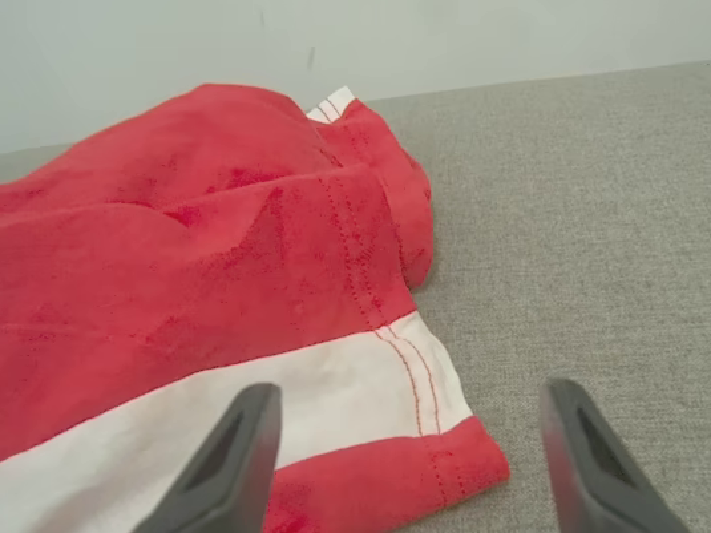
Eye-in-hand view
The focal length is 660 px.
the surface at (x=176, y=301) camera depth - 19.6 cm.
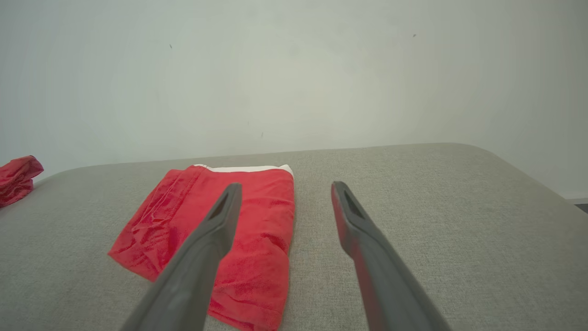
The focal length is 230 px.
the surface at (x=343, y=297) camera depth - 19.3 cm.
